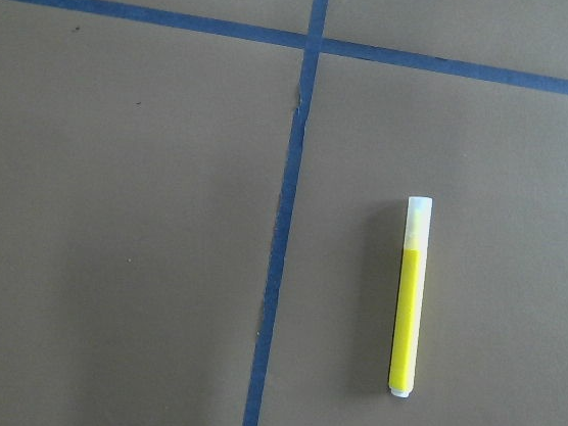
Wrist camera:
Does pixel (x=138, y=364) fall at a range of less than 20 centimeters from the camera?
no
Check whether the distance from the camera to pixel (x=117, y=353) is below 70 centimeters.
yes
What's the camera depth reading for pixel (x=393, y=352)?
around 31.4 centimeters
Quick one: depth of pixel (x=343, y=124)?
around 32.5 centimeters
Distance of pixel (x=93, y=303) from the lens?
around 32.1 centimeters
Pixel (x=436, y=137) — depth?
around 32.5 centimeters
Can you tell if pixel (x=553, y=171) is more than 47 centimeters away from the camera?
no
